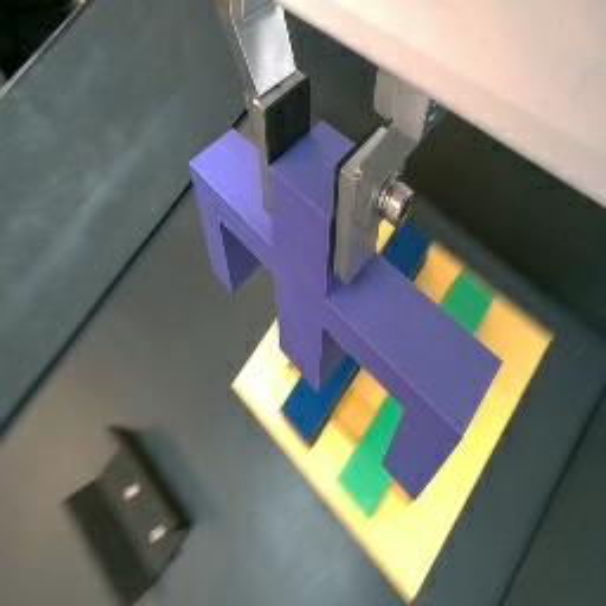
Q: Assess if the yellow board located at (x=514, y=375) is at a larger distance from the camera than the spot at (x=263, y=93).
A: yes
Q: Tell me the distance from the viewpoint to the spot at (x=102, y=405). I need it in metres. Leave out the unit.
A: 0.476
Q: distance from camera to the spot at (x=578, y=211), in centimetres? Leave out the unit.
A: 35.5
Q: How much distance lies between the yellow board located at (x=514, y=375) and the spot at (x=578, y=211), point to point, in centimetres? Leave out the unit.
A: 13.4
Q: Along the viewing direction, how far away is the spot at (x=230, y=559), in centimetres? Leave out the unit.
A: 40.3
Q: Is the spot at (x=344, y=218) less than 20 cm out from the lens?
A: yes
